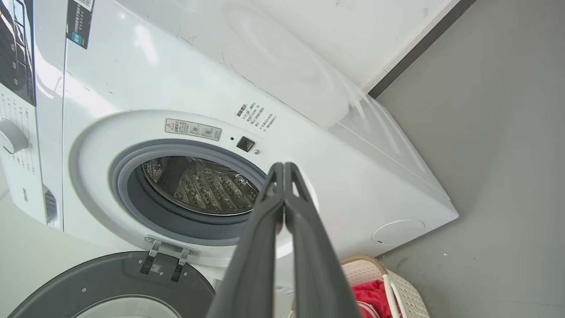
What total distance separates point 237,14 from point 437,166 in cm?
60.1

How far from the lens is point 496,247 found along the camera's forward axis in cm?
38.9

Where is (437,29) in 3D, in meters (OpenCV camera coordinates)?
(0.533, -0.430, 0.720)

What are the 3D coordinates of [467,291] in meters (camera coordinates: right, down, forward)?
(0.359, 0.262, 0.398)

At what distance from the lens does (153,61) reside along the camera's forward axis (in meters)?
0.245

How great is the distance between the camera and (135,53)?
0.786 ft

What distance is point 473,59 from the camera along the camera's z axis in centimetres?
59.2

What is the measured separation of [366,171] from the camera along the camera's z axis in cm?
35.4

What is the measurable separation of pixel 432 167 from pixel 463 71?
0.986 feet

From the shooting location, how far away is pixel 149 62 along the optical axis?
0.245m

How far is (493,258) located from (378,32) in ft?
2.358

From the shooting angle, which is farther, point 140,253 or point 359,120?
point 140,253

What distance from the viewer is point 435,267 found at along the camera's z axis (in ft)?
1.520

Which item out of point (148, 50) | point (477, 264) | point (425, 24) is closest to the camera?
point (148, 50)

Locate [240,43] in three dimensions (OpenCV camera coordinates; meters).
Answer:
(-0.061, -0.170, 0.330)

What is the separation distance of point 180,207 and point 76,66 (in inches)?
16.73

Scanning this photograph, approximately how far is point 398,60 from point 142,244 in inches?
39.89

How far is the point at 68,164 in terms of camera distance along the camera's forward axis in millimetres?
361

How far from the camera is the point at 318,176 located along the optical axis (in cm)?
36.0

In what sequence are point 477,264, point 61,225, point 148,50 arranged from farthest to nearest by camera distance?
point 61,225 → point 477,264 → point 148,50

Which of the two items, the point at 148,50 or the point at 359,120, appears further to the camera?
the point at 359,120

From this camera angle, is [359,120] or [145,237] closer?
[359,120]

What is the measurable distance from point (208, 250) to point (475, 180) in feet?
2.202
